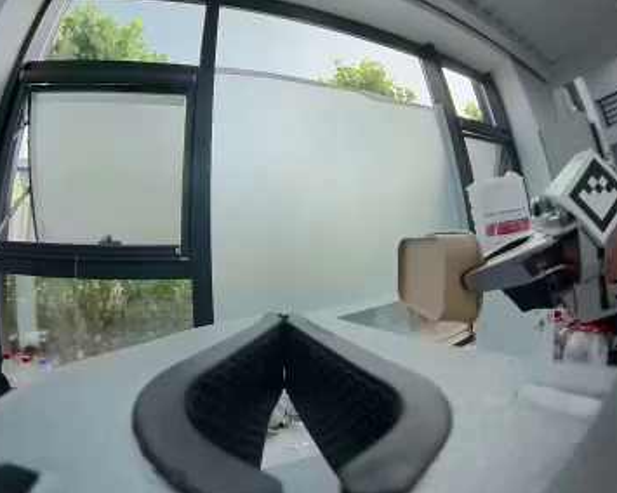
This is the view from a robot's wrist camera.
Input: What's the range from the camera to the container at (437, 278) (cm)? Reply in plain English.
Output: In camera coordinates, the container at (437, 278) has a depth of 29.0 cm.
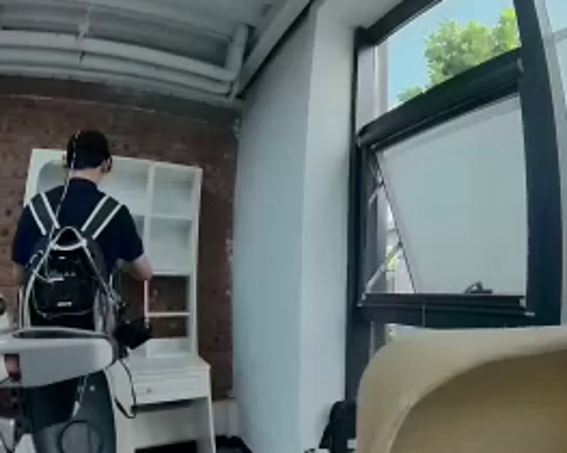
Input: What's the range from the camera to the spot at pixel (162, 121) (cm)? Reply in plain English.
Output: In camera coordinates, the spot at pixel (162, 121) has a depth of 235.3 cm.
